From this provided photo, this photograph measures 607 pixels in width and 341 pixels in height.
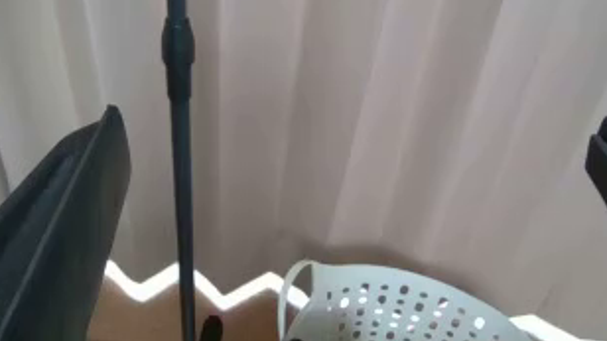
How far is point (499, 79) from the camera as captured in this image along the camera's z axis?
0.969 meters

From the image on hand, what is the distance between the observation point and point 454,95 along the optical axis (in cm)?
100.6

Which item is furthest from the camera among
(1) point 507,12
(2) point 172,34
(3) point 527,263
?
(3) point 527,263

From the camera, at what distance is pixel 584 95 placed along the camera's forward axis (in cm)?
97.3

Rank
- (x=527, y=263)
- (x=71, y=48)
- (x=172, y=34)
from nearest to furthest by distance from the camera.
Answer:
(x=172, y=34)
(x=71, y=48)
(x=527, y=263)

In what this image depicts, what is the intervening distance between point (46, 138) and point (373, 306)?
0.661 m

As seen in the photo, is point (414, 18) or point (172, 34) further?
point (414, 18)

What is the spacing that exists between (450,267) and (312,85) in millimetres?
510

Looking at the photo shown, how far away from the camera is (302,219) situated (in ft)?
4.142

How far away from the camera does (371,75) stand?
38.71 inches

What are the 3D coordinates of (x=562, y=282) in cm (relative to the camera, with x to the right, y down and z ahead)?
(53.2, 23.0, 131.2)

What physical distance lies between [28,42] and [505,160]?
0.803m

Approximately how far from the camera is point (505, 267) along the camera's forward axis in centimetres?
128.9

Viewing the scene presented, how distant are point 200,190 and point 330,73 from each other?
1.233 ft

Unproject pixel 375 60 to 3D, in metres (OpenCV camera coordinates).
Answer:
(0.108, -0.165, 0.962)

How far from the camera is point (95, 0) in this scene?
935 mm

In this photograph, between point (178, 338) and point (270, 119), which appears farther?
point (178, 338)

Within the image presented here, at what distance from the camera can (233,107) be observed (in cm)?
103.8

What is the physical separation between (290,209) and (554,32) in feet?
1.912

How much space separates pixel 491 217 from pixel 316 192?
1.074 ft

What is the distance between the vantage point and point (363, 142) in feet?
3.567

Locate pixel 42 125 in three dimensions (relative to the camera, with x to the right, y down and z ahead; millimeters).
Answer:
(-458, -80, 1142)

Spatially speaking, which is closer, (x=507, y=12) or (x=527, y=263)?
(x=507, y=12)
